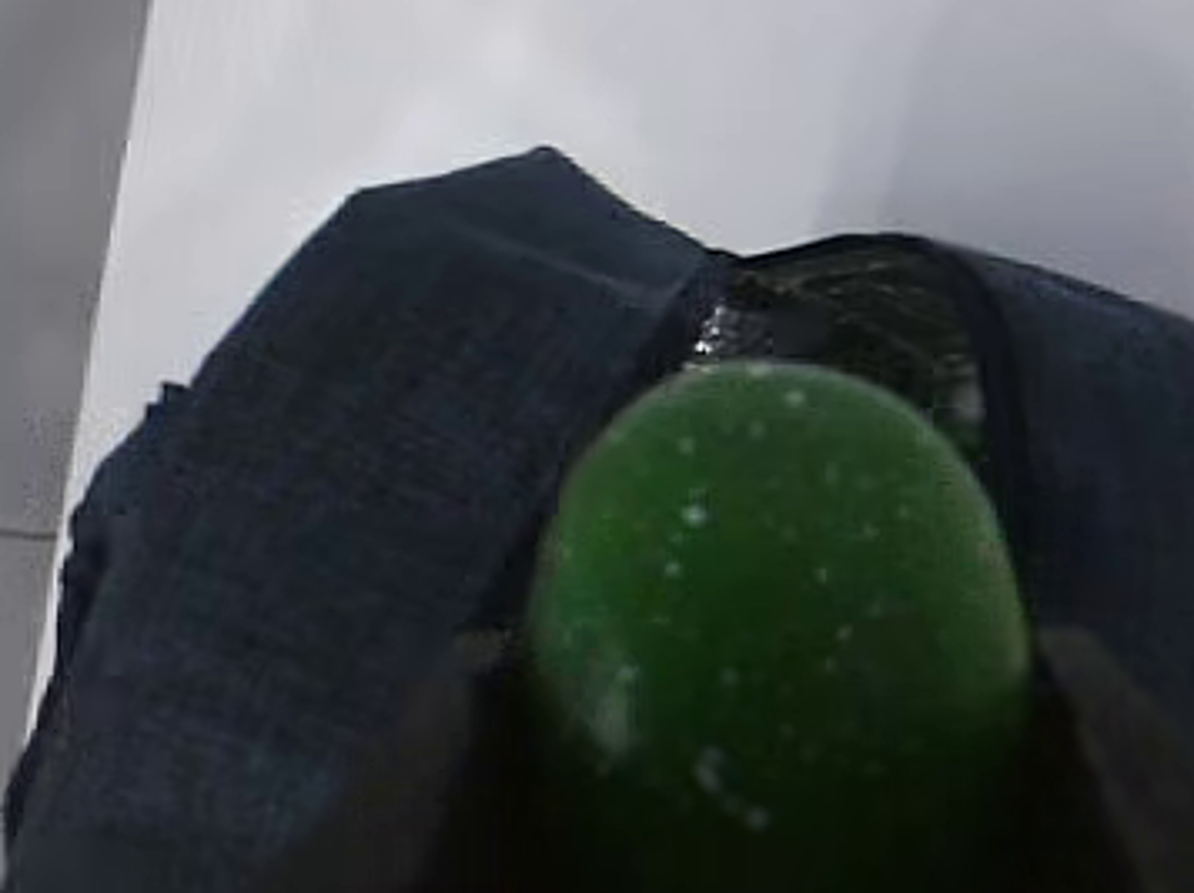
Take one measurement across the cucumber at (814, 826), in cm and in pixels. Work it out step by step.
Real size ≈ 3.0 cm
Edges: (532, 804), (1005, 841)
Size in the image = √((1005 − 532)² + (841 − 804)²) = 474 px
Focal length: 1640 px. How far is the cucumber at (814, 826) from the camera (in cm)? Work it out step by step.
Depth = focal length × real size ÷ size in the image = 1640 × 3.0 ÷ 474 = 10.4 cm
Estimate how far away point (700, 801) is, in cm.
9.8
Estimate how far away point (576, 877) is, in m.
0.102
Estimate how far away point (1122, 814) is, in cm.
9.0
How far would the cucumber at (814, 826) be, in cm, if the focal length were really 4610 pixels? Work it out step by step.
Depth = focal length × real size ÷ size in the image = 4610 × 3.0 ÷ 474 = 29.2 cm
